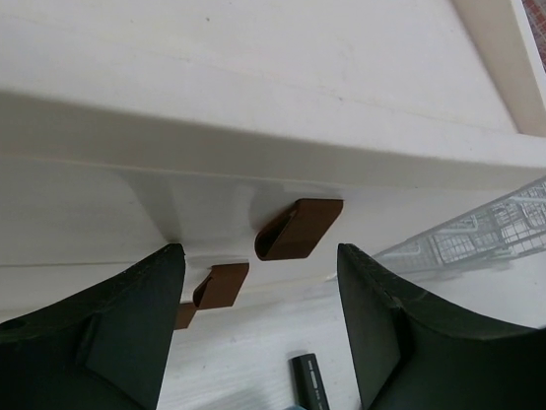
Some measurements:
| depth at the spot at pixel (17, 43) | 0.07 m |
| the spot at pixel (138, 11) / the spot at pixel (17, 43) distance | 0.04 m |
| the spot at pixel (477, 122) observed depth | 0.17 m |
